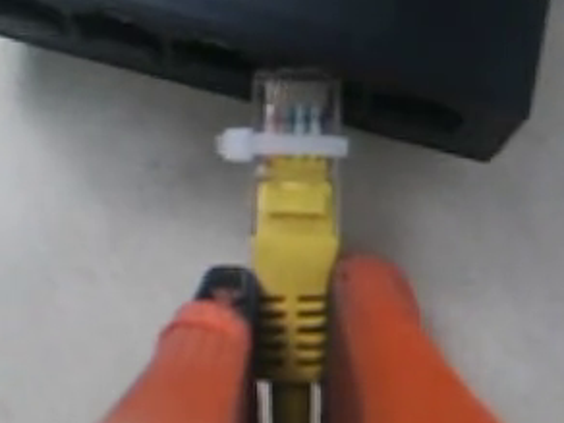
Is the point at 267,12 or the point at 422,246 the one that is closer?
the point at 267,12

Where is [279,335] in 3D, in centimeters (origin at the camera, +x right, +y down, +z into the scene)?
(0.0, 1.5, 11.9)

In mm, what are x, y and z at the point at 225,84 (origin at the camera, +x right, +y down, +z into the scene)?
(-8, -19, 139)

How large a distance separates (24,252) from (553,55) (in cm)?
8.8

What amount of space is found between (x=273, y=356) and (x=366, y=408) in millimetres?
32

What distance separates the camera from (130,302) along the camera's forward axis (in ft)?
0.49

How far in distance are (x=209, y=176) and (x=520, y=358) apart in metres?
0.06

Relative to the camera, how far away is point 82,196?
15.0cm

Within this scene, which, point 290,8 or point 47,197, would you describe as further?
point 47,197

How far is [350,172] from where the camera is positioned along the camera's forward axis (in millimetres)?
149

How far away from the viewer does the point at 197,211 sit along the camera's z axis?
0.15m

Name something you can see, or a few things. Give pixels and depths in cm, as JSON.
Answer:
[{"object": "empty port", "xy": [211, 56], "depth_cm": 13.3}]

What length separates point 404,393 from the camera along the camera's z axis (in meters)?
0.09

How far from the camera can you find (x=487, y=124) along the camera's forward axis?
12.7 cm

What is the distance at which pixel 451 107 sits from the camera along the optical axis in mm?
127

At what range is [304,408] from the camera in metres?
0.12

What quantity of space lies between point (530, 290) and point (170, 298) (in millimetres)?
55

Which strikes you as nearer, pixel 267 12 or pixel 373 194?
pixel 267 12
